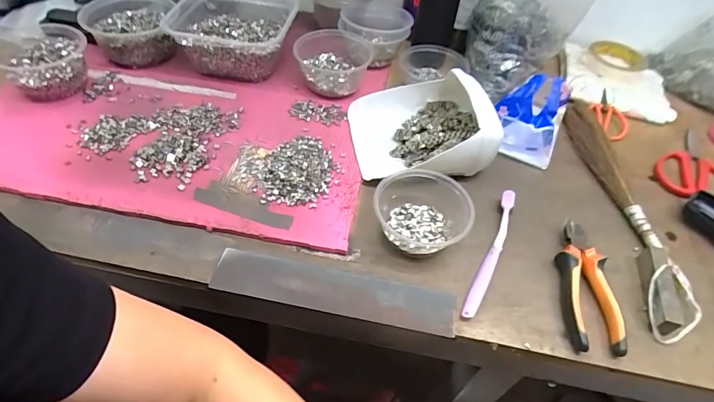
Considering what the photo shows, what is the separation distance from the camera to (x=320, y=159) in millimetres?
527

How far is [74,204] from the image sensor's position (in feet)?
1.527

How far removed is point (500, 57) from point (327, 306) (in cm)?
47.3

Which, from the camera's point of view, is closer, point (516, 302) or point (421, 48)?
point (516, 302)

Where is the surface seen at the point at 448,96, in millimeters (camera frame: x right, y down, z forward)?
(130, -148, 582)

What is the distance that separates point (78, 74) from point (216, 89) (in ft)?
0.591

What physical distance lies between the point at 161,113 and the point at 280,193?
0.222m

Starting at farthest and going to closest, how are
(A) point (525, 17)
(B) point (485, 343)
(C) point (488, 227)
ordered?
(A) point (525, 17) > (C) point (488, 227) > (B) point (485, 343)

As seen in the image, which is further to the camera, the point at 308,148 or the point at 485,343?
the point at 308,148

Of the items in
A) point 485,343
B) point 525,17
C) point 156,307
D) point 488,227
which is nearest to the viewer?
point 156,307

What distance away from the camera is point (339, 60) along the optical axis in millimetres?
642

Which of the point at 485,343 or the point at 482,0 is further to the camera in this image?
the point at 482,0

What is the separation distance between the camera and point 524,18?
0.602m

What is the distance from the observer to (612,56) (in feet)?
2.356

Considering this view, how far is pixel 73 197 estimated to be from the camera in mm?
468

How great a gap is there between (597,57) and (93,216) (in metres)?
0.806

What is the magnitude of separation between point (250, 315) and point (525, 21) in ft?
1.818

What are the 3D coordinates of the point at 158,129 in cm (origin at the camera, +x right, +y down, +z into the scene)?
(-26.0, -9.4, 54.3)

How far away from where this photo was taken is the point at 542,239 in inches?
19.30

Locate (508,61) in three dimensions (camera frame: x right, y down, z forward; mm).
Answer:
(235, -216, 639)

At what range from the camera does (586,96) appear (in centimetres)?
67.1

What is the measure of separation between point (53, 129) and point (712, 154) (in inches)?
37.20

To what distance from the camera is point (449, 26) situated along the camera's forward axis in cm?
73.9
